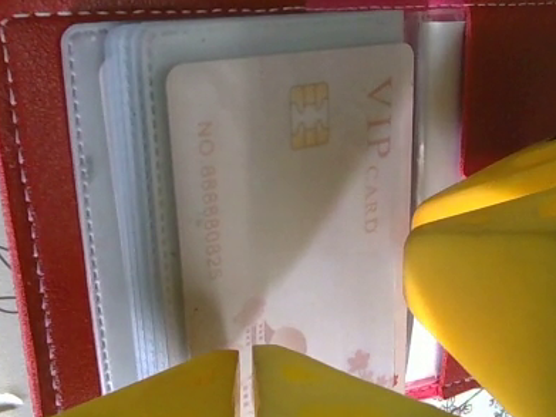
Is it a move to the right to line the TCP up with the flat red folding wallet located at <22, 199>?
=> No
Which way, and how far, should the hand shift sideways to be centered on the pale pink card located at <275, 214>?
=> 0.005 m to the right, approximately.
How far must you still advance to be level with the pale pink card located at <275, 214>?
=> 0.014 m more.
